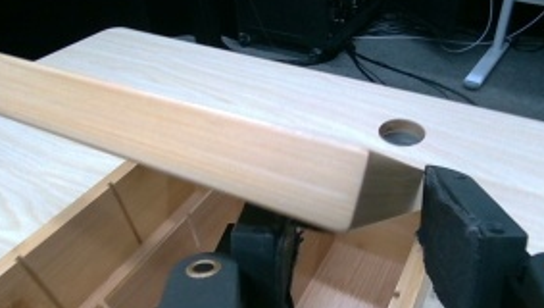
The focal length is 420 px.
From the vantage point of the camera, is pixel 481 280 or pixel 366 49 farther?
pixel 366 49

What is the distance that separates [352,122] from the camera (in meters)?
0.469

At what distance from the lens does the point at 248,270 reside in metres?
0.074

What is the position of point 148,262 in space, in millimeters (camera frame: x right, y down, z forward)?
(-71, 64, 253)

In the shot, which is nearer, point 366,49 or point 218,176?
point 218,176

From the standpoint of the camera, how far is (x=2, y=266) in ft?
0.849

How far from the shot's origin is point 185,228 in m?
0.274

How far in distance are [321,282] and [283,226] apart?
245 mm

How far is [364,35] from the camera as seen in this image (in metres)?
2.213

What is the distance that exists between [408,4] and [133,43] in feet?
6.171

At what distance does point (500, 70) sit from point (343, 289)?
1.890 meters

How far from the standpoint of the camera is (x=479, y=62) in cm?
179.7

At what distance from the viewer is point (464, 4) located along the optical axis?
2.146 m

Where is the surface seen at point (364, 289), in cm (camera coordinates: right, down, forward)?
(6.7, 9.9, 29.4)

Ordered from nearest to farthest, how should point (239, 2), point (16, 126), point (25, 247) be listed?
point (25, 247) → point (16, 126) → point (239, 2)

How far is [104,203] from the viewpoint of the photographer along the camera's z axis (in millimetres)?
303

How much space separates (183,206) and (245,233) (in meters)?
0.310

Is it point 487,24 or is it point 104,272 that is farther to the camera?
point 487,24

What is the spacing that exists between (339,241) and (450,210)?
0.851 ft

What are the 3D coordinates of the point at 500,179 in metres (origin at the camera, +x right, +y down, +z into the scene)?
(0.215, 0.024, 0.369)

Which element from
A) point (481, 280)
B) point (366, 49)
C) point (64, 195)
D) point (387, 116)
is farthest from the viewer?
point (366, 49)

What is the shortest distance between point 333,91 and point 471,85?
4.661 ft

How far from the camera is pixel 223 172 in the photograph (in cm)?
7.8
